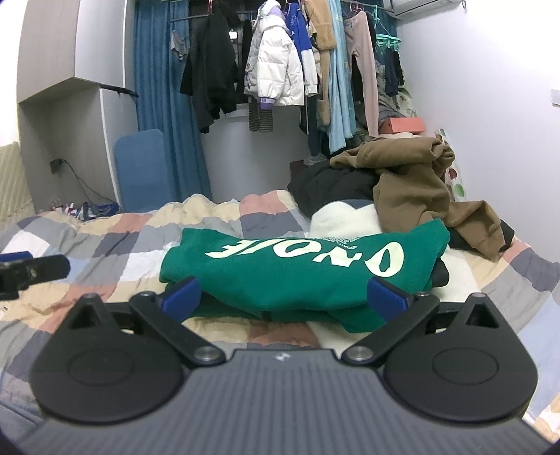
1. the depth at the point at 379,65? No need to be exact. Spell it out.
five feet
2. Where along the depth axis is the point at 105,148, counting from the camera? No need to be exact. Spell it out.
five feet
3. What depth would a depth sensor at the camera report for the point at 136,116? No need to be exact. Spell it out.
seven feet
